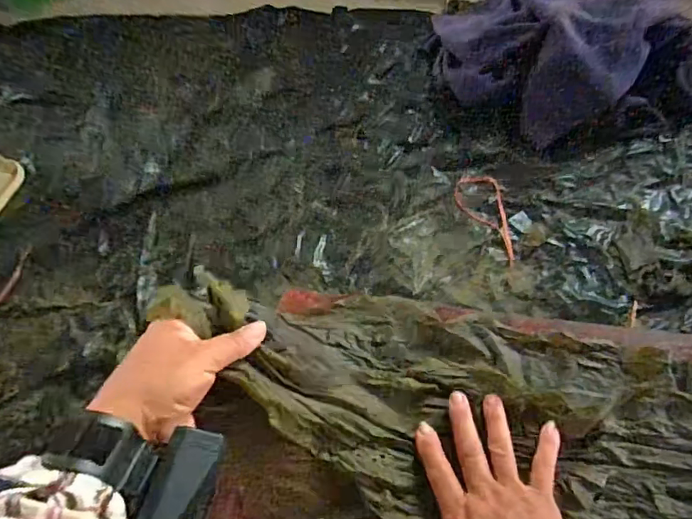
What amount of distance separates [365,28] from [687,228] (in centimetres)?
97.6

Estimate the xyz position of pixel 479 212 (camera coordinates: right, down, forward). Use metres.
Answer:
(0.283, -0.098, 1.052)

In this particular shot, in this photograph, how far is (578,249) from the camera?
96.1cm

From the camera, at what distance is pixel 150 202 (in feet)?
3.899

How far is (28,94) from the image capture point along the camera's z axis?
1.450m

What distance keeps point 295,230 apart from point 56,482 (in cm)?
82.4

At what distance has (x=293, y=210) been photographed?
3.658 ft

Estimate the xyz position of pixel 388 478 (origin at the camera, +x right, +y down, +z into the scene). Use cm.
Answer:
(3.6, 17.6, 40.9)

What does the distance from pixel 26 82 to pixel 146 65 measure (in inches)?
11.27

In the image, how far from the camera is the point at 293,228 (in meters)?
1.093

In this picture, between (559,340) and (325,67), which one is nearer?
(559,340)

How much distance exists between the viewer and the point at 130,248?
1.134 m

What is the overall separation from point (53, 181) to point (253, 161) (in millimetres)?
439

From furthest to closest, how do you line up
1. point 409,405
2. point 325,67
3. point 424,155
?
point 325,67 > point 424,155 > point 409,405

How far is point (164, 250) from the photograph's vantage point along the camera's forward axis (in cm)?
111.8

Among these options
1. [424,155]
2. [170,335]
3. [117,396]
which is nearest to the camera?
[117,396]

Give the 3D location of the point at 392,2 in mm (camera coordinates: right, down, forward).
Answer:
(169, -854, 1762)

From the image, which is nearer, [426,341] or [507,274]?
[426,341]

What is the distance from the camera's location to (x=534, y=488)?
371 mm

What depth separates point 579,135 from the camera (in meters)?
1.100

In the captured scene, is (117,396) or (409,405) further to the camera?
(409,405)

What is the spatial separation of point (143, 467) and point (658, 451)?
1.259ft

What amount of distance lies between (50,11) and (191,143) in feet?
2.505
